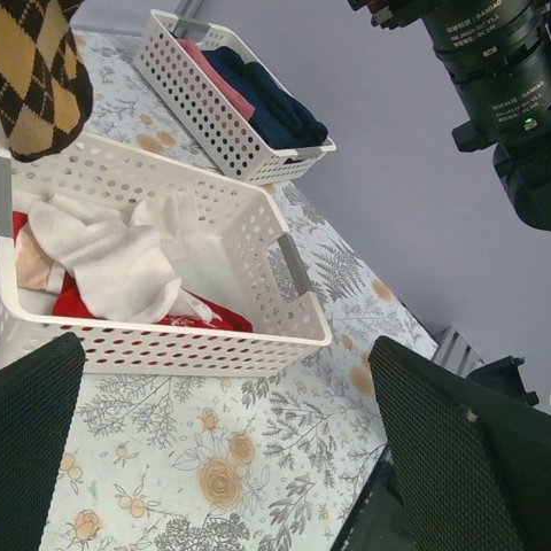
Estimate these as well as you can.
Give me the side offset to the white perforated basket seen at (106,172), measured from the fingertips. Answer in cm.
Answer: 12.5 to the left
Is it a move to the right to line the TCP up with the sock seen at (18,28)?
Answer: No.
Quick check: fingertips to the white perforated basket seen at (106,172), along the approach axis, how far in cm? Digits only.
Answer: 30.8
how far in front of the tool tip is the sock seen at (18,28), along the approach
Answer in cm. Digits only.
Answer: 23.4
